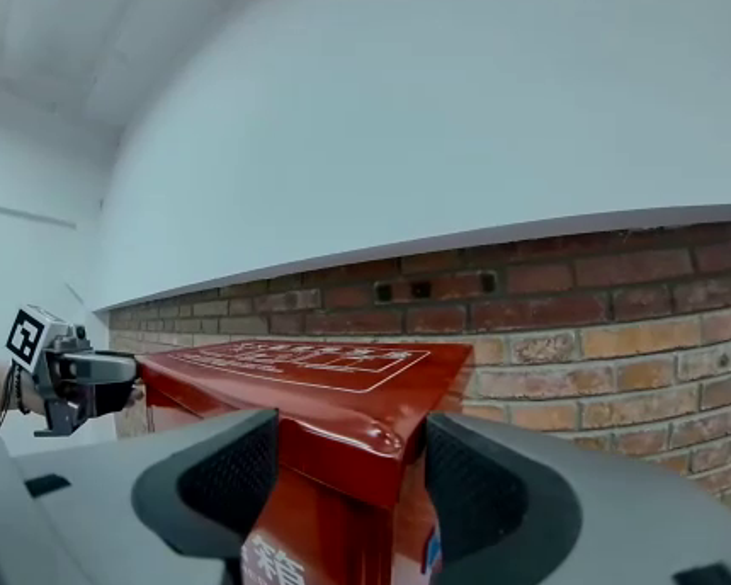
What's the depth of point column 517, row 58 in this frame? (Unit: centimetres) Point column 517, row 58 sits about 28 cm away.
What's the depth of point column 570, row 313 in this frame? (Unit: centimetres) Point column 570, row 313 sits about 36 cm away.
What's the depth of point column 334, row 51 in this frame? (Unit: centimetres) Point column 334, row 51 sits about 45 cm away.
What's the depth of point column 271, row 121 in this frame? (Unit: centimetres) Point column 271, row 121 sits about 52 cm away.
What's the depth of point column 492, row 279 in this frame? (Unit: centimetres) Point column 492, row 279 sits about 42 cm away.
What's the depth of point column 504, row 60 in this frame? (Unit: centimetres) Point column 504, row 60 sits about 29 cm away.
